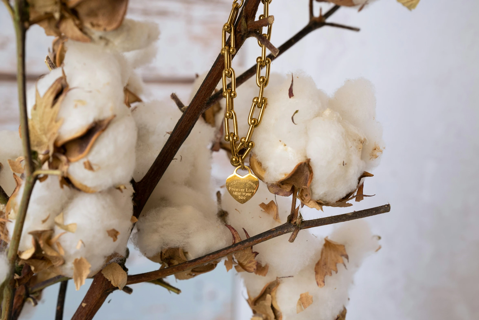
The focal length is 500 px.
### Give me a length estimate for the curved branch fork at x=255, y=241. A rough figure will do.
6 inches.

### distance from camera to the cotton boll at x=282, y=128? A rough figure will do.
11 inches.

### how wide the fuzzy cotton tuft at x=317, y=134 is? A rough figure will do.
3 inches.

### Length of the straight line joining the curved branch fork at x=255, y=241 and the fuzzy cotton tuft at x=317, y=134? A rough figure will do.
3 inches.

### Does the gold heart pendant surpass 1.5 inches in width?
No.

